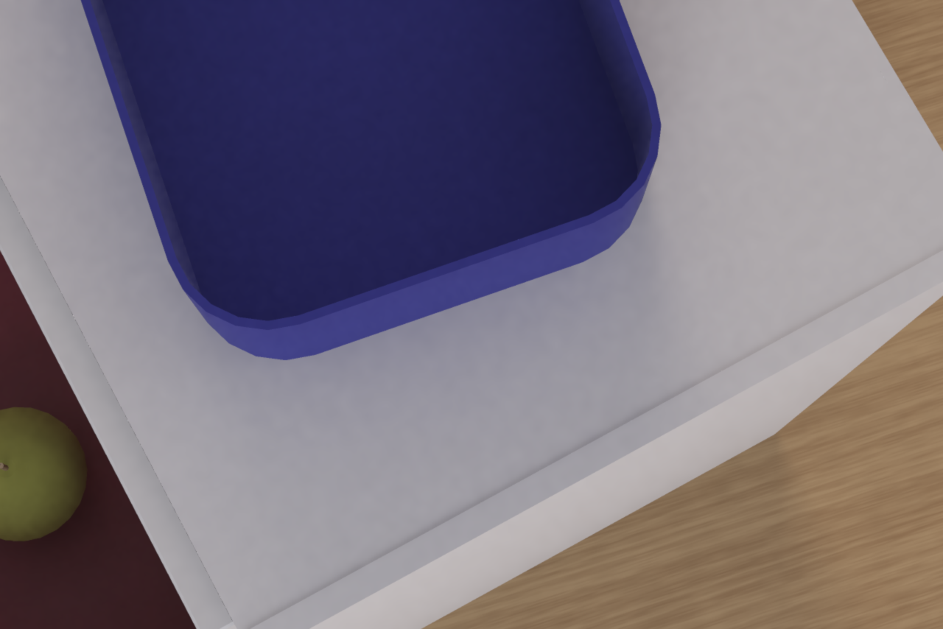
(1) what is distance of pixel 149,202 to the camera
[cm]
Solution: 61.7 cm
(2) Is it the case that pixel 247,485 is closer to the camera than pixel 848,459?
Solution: yes
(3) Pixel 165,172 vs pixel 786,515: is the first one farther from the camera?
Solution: no
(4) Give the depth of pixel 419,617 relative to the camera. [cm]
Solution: 99.7 cm
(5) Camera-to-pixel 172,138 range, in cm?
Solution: 67.7 cm
